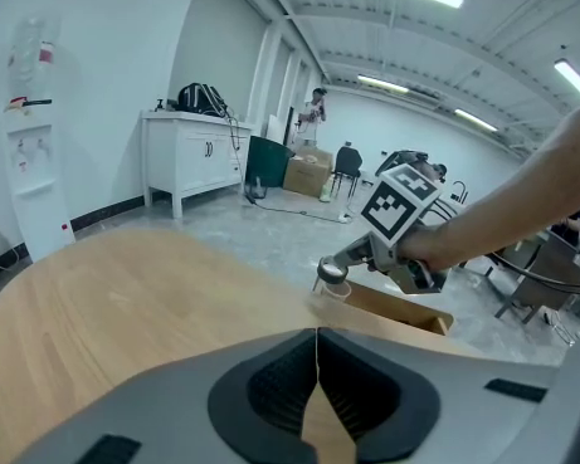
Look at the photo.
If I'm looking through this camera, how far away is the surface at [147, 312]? 237 millimeters
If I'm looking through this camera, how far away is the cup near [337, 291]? 451 millimeters
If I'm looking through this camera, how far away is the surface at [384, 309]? 441 millimeters
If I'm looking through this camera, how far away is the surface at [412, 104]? 3727 millimeters
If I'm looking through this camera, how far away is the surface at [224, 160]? 1762 millimeters
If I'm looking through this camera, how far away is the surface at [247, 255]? 1188 millimeters
